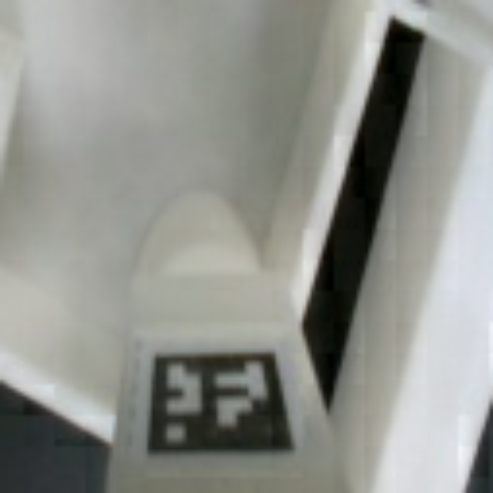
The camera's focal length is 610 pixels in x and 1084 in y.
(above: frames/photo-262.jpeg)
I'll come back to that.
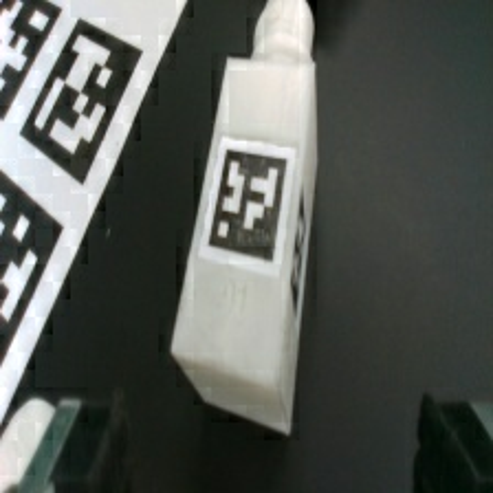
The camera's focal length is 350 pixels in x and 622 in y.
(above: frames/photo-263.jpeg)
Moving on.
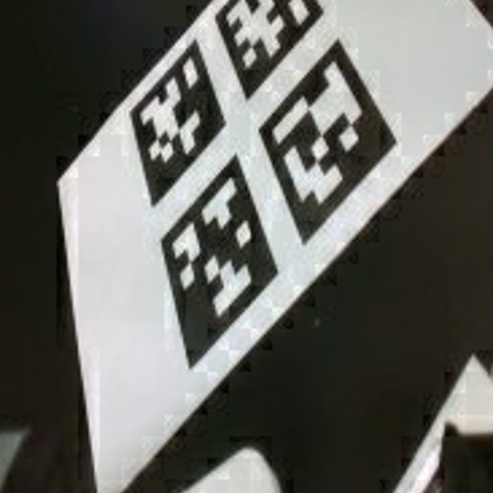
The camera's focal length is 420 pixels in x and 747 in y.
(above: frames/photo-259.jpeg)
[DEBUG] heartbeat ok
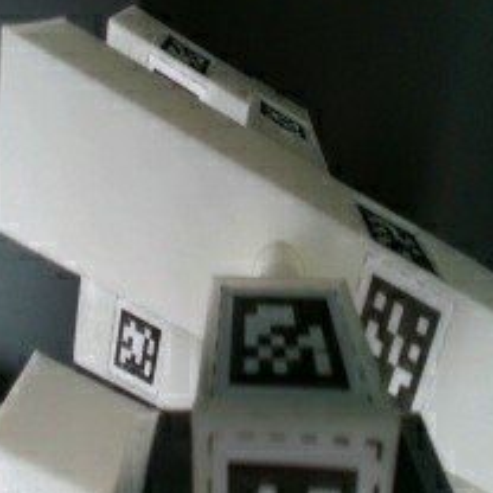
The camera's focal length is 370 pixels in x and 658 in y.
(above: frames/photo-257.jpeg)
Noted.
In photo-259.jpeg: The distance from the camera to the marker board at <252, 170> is 0.21 metres.
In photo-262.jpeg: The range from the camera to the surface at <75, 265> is 0.15 metres.
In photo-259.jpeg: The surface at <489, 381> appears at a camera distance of 0.12 metres.
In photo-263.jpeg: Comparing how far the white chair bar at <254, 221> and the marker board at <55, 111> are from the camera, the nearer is the white chair bar.
